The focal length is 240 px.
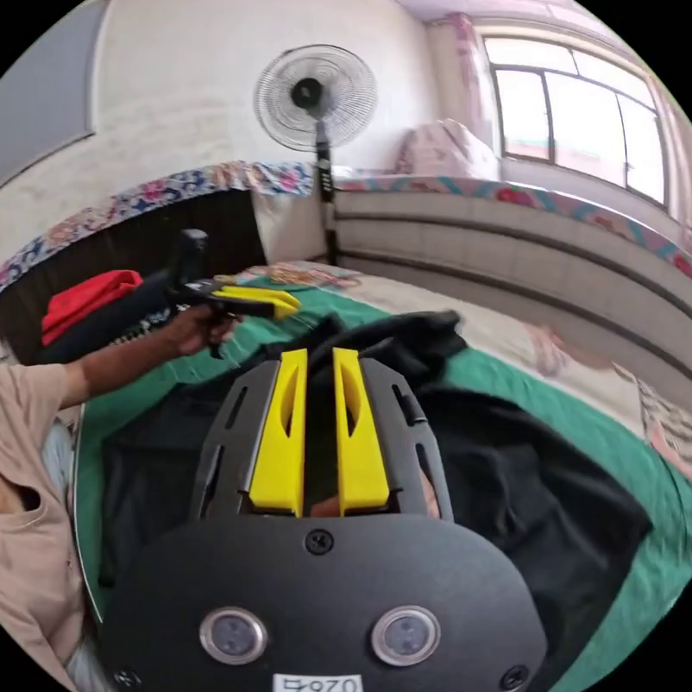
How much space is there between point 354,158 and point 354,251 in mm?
974

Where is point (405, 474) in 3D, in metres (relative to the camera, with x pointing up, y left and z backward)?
(-0.037, -0.018, -0.064)

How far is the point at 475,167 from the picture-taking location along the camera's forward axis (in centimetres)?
188.9

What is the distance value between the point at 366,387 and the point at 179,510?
1.236ft

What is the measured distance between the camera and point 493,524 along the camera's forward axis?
0.727ft

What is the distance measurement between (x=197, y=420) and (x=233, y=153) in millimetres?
1591

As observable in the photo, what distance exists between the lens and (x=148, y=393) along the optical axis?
51.9 cm

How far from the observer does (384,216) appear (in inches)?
57.84

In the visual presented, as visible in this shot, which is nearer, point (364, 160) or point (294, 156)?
point (294, 156)

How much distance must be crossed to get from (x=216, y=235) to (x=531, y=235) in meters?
1.67

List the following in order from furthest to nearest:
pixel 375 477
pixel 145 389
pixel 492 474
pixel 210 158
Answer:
1. pixel 210 158
2. pixel 145 389
3. pixel 492 474
4. pixel 375 477

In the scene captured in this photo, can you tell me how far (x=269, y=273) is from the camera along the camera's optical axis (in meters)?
1.14

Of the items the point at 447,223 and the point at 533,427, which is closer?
the point at 533,427

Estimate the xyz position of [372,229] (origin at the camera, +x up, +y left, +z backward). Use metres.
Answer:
(0.817, -0.192, -1.587)

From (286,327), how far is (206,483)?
704 mm

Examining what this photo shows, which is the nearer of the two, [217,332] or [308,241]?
[217,332]

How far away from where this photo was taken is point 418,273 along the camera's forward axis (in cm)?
151.5

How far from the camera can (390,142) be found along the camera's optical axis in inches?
79.72

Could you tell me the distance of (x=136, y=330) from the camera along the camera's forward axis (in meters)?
0.61

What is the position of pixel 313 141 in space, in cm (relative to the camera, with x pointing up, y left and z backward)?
(108.8, 14.9, -101.3)

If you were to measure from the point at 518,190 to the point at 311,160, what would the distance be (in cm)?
136.5

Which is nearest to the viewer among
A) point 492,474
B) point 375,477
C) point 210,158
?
point 375,477

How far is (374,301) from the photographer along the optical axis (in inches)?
32.31
